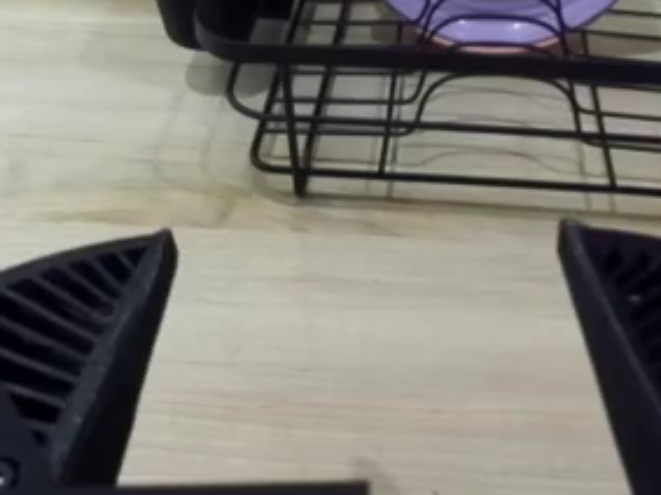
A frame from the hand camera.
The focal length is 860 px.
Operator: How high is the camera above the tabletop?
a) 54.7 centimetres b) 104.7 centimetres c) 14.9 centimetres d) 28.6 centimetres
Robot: d
